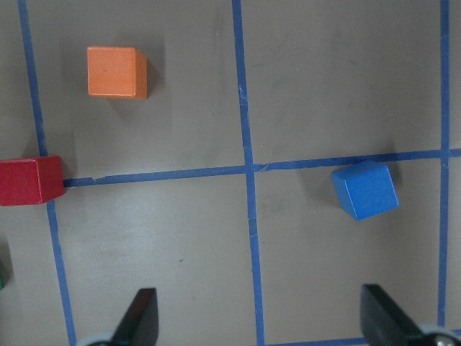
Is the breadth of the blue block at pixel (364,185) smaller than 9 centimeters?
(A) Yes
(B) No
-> (A) Yes
